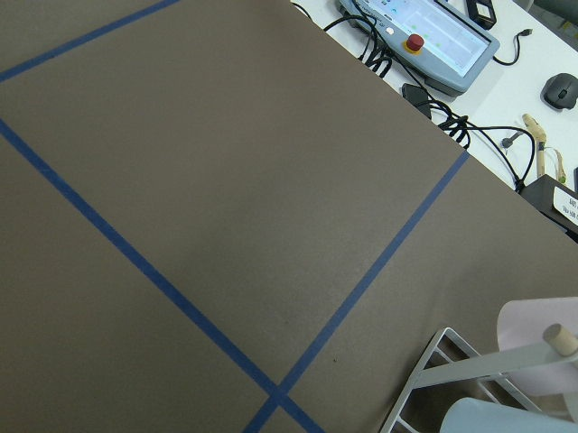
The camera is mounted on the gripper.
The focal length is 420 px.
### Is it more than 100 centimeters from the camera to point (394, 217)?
no

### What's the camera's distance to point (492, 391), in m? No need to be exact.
About 0.40 meters from the camera.

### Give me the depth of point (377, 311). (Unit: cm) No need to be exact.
41 centimeters.

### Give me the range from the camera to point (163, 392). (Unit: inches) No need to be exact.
13 inches or so.

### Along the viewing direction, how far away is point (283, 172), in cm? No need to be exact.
45 centimeters or so.

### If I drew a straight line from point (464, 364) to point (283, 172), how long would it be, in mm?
They're about 251 millimeters apart.

